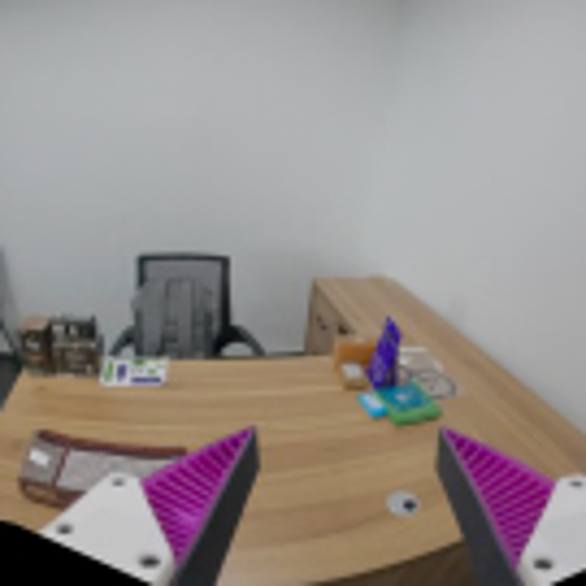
front-most of the point at (110,297), the long wooden desk at (301,457):
long wooden desk at (301,457)
the black office chair at (188,297) depth estimate (m):
1.470
depth at the point at (518,427) (m):
0.882
closer one (the point at (583,158), the point at (271,549)):
point at (271,549)
larger camera distance the point at (145,88) or the point at (562,71):
point at (145,88)
measured depth of the point at (310,54) (m):
1.848
the long wooden desk at (301,457) to the black office chair at (188,297) dist (m):
0.886
